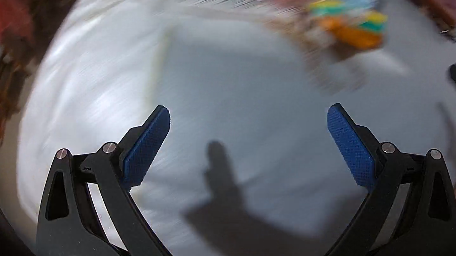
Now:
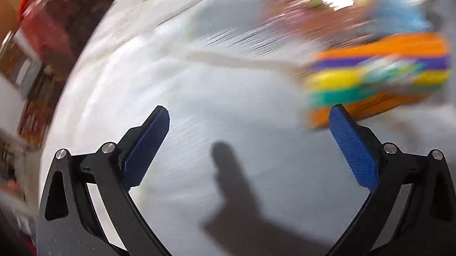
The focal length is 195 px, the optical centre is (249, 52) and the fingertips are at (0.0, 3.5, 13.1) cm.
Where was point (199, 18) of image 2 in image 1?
out of view
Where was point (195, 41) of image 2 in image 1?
[187, 0]
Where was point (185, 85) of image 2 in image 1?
[180, 32]
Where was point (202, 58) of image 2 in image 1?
[194, 12]
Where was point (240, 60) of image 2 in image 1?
[226, 13]
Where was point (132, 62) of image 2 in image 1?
[126, 18]
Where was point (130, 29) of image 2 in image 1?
out of view
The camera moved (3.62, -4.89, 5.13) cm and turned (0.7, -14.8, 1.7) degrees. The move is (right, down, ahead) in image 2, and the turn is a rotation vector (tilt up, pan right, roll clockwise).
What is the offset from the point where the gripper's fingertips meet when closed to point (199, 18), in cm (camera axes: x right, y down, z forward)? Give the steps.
Same point in image 1: out of view, so can't triangulate
Depth: about 21.9 cm
Right of the camera: about -5.8 cm
Down from the camera: about -4.0 cm
From the fingertips = (right, down, depth) - fingertips = (-5.8, -4.0, 21.9) - (0.0, 3.5, 13.1) = (-5.8, -7.5, 8.8) cm
Between the fingers? no
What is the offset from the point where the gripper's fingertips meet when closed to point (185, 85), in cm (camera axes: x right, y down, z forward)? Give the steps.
Same point in image 1: (180, 32)
Lens distortion: small
With the camera's turn undone = (180, 32) rotated by (-0.7, 14.8, -1.7) degrees = (233, 37)
Parallax in x = 233 - 185 = 48 px
Pixels from centre = 233 - 249 = -16 px
Depth = (focal length * move right - pixels from centre * move ahead) / parallax = (195 * 3.62 - (-16) * 5.13) / 48 = (705.9 - (-82.08)) / 48 = 787.98 / 48 = 16.4 cm
Right of the camera: about -5.6 cm
Down from the camera: about 3.0 cm
From the fingertips = (right, down, depth) - fingertips = (-5.6, 3.0, 16.4) - (0.0, 3.5, 13.1) = (-5.6, -0.5, 3.3) cm
Between the fingers? no
